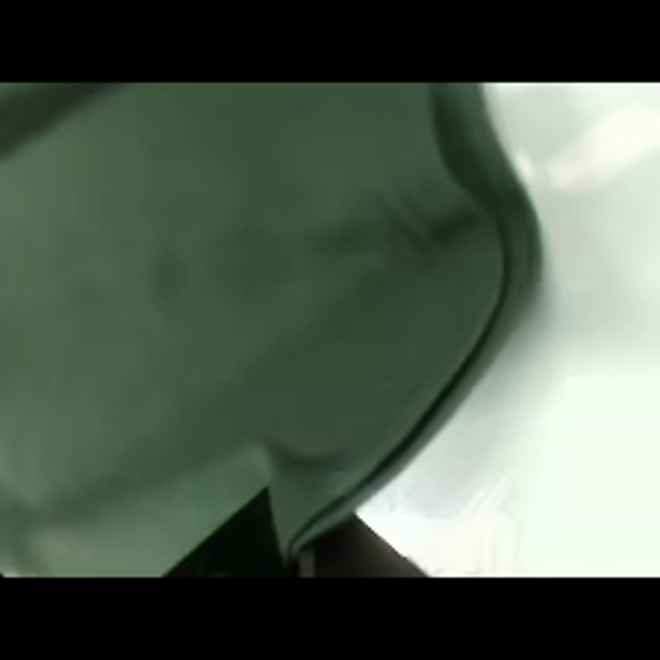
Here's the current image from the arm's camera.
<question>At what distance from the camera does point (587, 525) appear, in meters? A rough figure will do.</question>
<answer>~0.19 meters</answer>
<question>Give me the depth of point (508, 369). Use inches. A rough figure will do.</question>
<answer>~7 inches</answer>
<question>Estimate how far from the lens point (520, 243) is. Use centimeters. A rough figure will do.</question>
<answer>~17 centimeters</answer>
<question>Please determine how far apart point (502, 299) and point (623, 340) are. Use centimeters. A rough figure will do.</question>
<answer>~3 centimeters</answer>
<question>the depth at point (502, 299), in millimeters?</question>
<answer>~181 millimeters</answer>
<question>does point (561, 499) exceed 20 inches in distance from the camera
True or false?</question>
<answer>false</answer>
